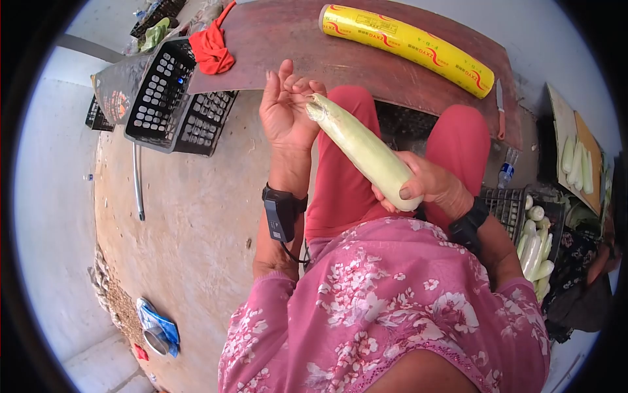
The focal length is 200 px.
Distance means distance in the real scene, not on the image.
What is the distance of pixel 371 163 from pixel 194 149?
699 mm

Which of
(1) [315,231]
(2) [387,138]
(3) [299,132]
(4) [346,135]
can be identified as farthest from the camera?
(2) [387,138]

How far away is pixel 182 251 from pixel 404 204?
1.051 m

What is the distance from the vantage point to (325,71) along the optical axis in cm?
39.3

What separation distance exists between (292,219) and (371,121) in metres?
0.227

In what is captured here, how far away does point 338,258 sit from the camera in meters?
0.264

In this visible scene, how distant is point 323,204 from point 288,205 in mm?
153

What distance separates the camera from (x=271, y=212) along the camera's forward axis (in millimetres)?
238

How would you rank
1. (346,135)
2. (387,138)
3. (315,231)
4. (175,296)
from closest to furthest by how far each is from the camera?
1. (346,135)
2. (315,231)
3. (387,138)
4. (175,296)

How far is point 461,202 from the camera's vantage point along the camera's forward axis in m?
0.261

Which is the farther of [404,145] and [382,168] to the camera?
[404,145]

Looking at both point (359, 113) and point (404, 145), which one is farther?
point (404, 145)

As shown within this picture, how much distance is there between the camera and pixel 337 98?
0.317 m

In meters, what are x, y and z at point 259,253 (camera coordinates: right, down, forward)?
(-0.100, 0.083, 0.308)

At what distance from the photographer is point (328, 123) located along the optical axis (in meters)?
0.219

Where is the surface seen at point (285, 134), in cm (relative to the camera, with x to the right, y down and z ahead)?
(-4.7, -8.7, 24.6)

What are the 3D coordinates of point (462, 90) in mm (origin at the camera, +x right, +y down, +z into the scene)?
(348, -275, 345)

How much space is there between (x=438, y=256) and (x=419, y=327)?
0.408 feet

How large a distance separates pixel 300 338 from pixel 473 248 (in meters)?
0.277

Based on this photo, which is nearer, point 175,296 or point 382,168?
point 382,168

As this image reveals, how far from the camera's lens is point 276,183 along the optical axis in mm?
277

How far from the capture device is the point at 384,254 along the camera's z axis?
245 millimetres

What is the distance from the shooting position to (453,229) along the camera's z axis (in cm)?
25.0
